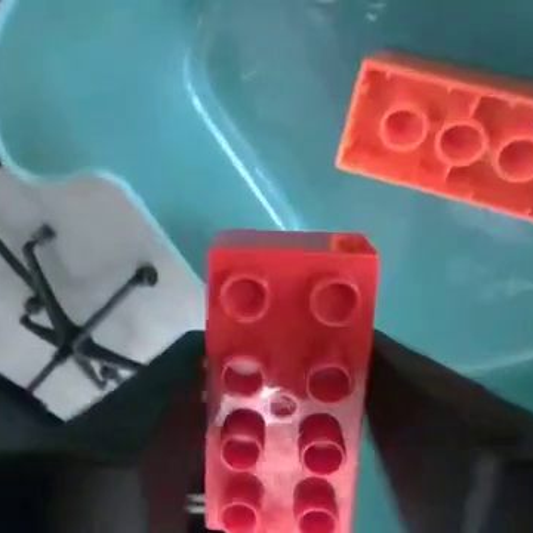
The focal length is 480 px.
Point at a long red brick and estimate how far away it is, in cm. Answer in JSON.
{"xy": [285, 391], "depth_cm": 9.2}
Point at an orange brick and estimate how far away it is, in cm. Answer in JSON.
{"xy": [477, 136], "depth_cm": 12.5}
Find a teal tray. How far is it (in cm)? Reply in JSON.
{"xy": [131, 104], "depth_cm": 16.2}
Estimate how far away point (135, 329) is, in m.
1.74
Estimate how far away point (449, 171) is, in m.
0.14
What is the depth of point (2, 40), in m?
0.12
